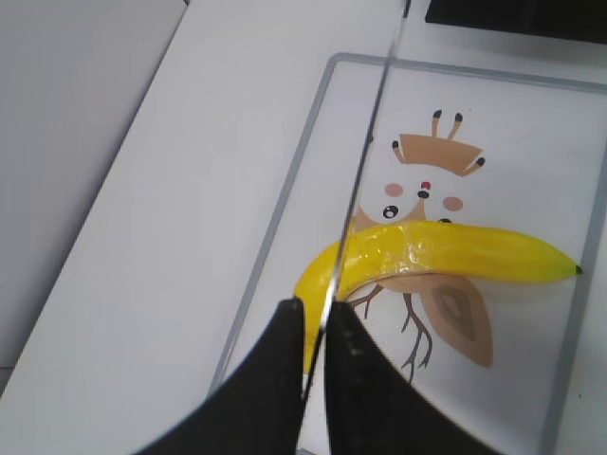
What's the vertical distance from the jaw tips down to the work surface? 0.214 m
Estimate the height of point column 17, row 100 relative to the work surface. 0.094 m
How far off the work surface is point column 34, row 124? 0.073 m
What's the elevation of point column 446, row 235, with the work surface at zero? 0.032 m
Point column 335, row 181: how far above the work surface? 0.000 m
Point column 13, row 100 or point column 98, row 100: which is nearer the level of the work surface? point column 98, row 100
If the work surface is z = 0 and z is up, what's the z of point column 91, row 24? 0.071 m
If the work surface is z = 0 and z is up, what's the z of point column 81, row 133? 0.030 m
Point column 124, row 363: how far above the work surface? 0.000 m
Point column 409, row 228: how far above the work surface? 0.032 m
